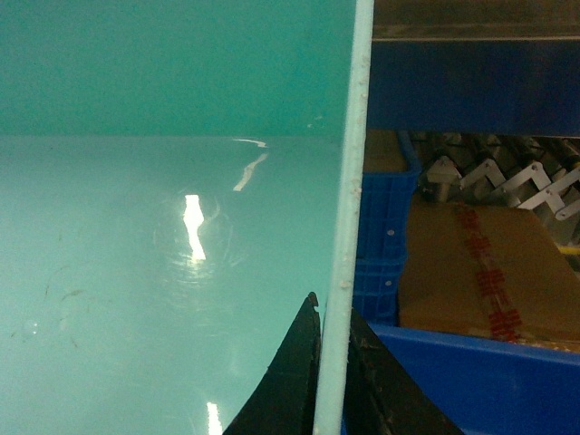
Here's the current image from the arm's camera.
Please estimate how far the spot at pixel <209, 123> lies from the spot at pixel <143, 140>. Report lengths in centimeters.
4.3 cm.
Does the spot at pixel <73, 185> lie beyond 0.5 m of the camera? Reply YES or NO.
NO.
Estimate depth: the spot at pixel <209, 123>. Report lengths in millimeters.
186 mm.
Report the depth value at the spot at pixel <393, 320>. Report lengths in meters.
0.687 m.
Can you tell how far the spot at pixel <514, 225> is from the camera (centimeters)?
93.7 cm.
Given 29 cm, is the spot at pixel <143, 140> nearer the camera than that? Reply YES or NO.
YES.
